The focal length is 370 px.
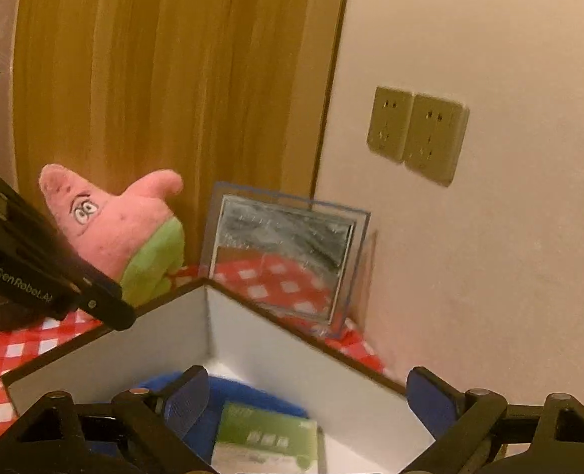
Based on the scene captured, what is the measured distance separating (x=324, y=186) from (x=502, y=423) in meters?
0.58

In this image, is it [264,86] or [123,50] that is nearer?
[123,50]

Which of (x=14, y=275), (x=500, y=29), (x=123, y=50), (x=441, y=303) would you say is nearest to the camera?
(x=14, y=275)

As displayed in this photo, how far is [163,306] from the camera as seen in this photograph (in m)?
0.36

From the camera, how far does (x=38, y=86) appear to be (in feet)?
1.38

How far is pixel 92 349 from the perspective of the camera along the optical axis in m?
0.30

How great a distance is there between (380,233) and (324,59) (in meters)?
0.31

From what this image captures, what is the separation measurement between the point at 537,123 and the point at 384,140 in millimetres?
227

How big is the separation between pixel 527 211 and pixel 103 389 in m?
0.43

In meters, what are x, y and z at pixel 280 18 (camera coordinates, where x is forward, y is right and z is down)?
(0.512, -0.021, -0.343)

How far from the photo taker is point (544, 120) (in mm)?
254

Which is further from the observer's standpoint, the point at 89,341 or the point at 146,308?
the point at 146,308

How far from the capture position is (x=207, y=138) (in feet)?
1.83

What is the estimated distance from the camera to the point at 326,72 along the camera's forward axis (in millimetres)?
580

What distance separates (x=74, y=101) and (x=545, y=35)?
1.878 feet

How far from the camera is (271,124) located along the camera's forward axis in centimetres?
58.8

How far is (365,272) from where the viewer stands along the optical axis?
1.718 feet

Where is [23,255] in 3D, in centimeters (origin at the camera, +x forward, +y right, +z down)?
(14.1, -12.4, 0.4)

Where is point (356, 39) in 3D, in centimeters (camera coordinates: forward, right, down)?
(51.7, 9.6, -30.9)

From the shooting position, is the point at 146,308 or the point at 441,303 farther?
the point at 441,303

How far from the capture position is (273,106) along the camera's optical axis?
575mm

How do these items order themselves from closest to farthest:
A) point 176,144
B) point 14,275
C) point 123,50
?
point 14,275 → point 123,50 → point 176,144

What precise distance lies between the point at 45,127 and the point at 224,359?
424mm
